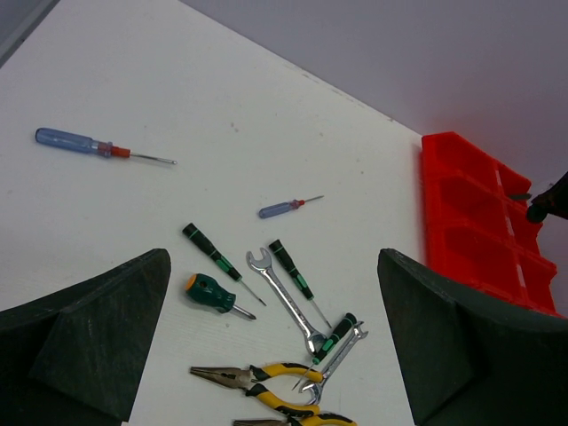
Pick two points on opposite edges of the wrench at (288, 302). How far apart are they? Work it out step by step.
Physical size: about 14.1 cm
Endpoints: (259, 260), (319, 346)
Size in the image = sqrt((319 - 259)^2 + (346 - 260)^2) = 105 px
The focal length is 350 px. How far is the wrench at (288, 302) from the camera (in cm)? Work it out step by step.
Depth = focal length * physical size / size in the image = 350 * 14.1 / 105 = 47.0 cm
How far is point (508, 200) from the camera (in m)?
0.748
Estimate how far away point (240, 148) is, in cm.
55.4
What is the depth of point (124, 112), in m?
0.482
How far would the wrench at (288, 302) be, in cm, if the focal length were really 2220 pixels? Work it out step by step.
Depth = focal length * physical size / size in the image = 2220 * 14.1 / 105 = 298.1 cm
